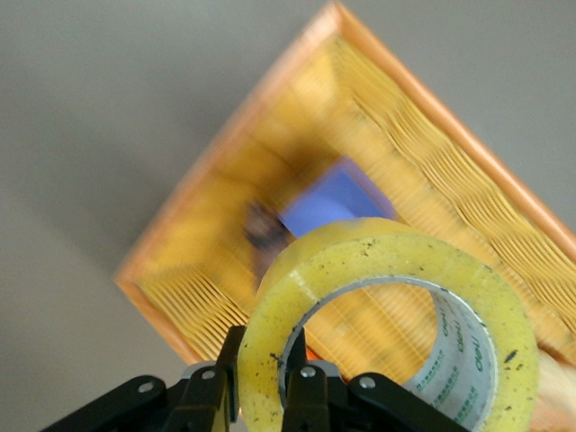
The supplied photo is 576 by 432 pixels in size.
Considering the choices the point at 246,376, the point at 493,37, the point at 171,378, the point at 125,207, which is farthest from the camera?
the point at 171,378

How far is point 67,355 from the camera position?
41.1 centimetres

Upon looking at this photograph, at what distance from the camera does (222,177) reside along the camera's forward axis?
279 mm

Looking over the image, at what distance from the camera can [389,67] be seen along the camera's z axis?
22.5 centimetres

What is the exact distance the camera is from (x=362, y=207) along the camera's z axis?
0.25 m

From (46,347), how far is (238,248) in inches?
11.26

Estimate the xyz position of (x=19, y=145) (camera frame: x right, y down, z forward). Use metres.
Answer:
(-0.296, -0.079, 0.377)

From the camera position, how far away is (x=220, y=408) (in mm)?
98

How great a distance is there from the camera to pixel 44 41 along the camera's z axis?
35.0 centimetres

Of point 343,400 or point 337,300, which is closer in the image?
point 343,400

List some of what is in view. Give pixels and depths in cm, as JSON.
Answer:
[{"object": "tape", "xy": [396, 315], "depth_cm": 31.9}]

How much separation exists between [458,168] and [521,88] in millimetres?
95

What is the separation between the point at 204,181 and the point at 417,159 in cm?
16.9

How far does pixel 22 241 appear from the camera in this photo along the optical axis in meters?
0.40

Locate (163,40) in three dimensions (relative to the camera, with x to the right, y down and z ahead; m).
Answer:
(-0.119, -0.166, 0.325)

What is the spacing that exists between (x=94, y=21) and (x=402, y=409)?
408 mm

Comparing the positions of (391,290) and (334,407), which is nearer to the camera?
(334,407)

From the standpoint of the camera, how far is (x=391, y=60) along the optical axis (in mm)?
222
